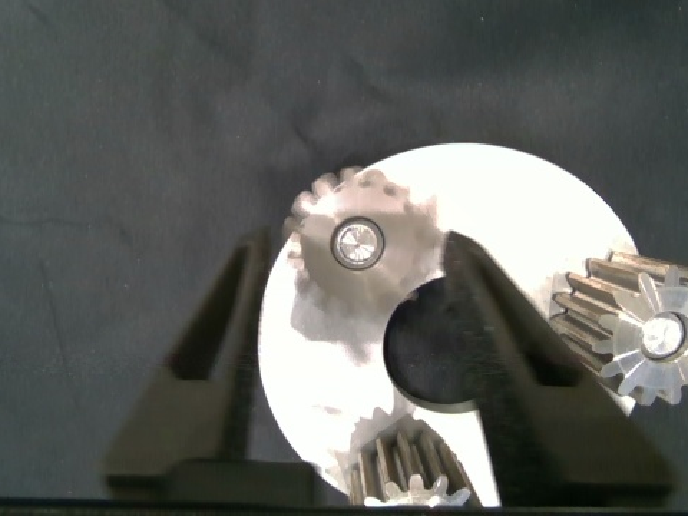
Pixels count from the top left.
(1) Estimate the camera's range to the surface at [82, 241].
Solution: Approximately 6.3 inches.
(2) Estimate the camera's range to the disc at [532, 215].
Solution: Approximately 6.3 inches.
(3) Estimate the camera's range to the surface at [361, 113].
Solution: Approximately 6.3 inches.
